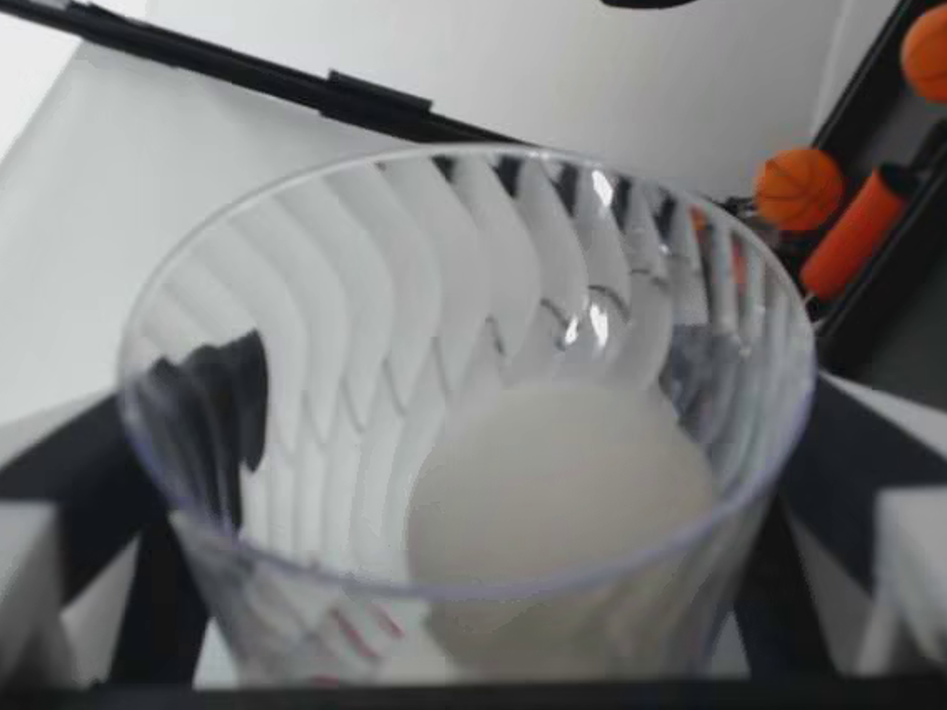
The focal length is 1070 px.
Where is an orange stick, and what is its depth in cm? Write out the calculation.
Pixel: (854, 229)
Opposite edges: (836, 225), (873, 253)
Size in pixels = sqrt((873 - 836)**2 + (253 - 225)**2) = 46 px
True size ~ 3.2 cm
Distance from the camera = focal length * true size / size in pixels = 1070 * 3.2 / 46 = 74.4 cm
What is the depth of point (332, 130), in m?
0.835
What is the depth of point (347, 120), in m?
0.831
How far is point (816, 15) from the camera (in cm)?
86.7
